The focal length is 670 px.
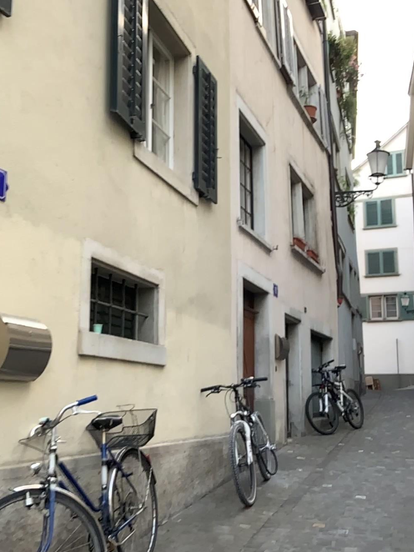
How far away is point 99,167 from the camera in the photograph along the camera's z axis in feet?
14.8

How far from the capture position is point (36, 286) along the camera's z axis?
3.70 metres

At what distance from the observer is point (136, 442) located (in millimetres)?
4367

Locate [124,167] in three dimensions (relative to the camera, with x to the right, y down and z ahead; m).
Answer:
(-0.60, -0.79, 4.87)

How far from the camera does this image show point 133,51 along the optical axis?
4919mm

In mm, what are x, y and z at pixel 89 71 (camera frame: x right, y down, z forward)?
(-775, -1354, 4430)

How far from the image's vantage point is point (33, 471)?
344 centimetres

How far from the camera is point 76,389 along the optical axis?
13.3ft

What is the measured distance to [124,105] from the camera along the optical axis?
4815mm

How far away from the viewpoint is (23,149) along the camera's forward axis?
365cm

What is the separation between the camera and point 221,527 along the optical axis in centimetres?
477

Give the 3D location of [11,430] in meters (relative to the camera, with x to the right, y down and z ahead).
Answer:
(-1.00, 0.79, 3.41)
